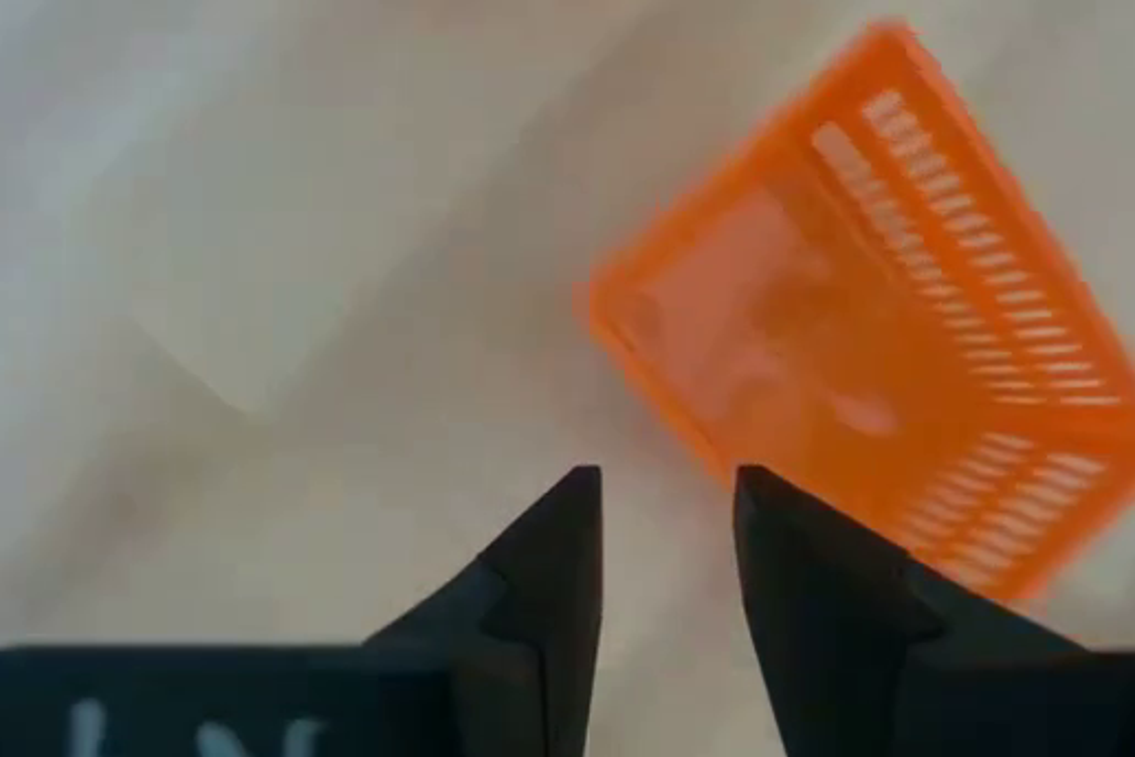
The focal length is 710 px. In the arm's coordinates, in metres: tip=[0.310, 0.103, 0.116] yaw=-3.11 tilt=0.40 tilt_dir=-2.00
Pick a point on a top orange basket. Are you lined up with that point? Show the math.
Top orange basket: pixel (845, 317)
Where the gripper would land: (550, 447)
Error right in the image ~ 0.103 m
Error up in the image ~ 0.044 m
Image right, in the arm's axes = (cos(yaw), sin(yaw)) = (cos(-3.11), sin(-3.11)) = (-1.000, -0.032)
Image up, in the arm's axes = (-sin(yaw), cos(yaw)) = (0.032, -1.000)
Move = error right * image right + error up * image up = 0.103 * (-1.000, -0.032) + 0.044 * (0.032, -1.000) = (-0.102, -0.047) m
Target = tip + move = (0.310, 0.103) + (-0.102, -0.047) = (0.208, 0.056) m
Distance to move = sqrt((-0.102)**2 + (-0.047)**2) = 0.112 m
Lined up (within 0.02 m)? 0.112 >= 0.02, so no
